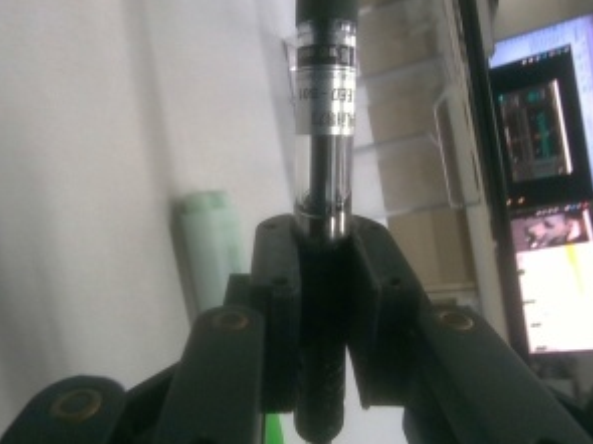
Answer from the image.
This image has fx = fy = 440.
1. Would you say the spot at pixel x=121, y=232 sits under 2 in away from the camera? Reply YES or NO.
NO
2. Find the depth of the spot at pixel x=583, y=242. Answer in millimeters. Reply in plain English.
The depth of the spot at pixel x=583, y=242 is 1763 mm.
